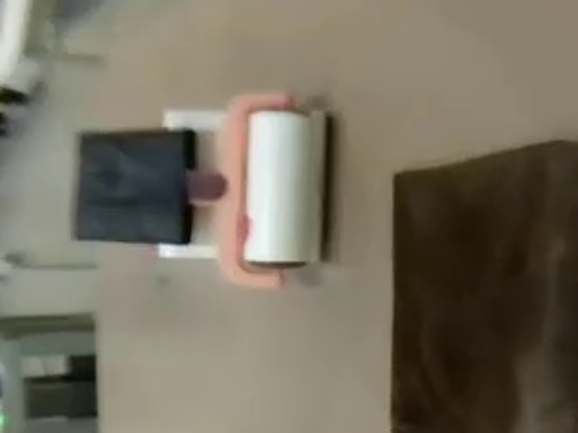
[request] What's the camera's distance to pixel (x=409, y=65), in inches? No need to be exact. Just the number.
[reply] 17
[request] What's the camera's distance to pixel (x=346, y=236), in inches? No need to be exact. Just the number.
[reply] 19
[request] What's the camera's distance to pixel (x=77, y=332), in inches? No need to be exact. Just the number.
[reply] 91
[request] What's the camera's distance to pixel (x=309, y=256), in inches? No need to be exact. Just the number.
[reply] 19
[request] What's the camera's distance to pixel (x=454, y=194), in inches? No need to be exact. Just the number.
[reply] 16
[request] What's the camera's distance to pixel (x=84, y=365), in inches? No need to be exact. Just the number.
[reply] 94
